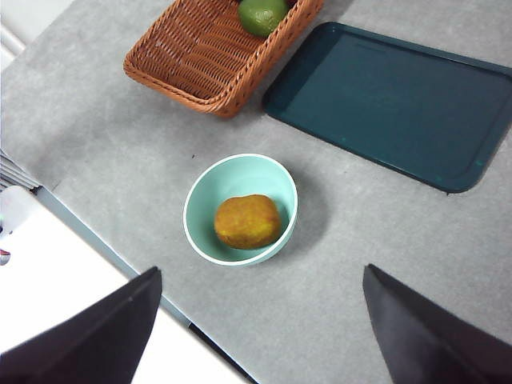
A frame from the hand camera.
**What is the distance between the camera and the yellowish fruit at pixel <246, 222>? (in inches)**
14.1 in

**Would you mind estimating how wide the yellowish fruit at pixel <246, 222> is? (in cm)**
6.7 cm

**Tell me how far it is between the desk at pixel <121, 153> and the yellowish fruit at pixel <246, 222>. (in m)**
0.251 m

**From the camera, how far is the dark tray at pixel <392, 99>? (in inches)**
16.5 in

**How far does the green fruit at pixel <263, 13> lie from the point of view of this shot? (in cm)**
46.5 cm

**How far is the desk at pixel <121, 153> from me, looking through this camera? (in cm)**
50.9 cm

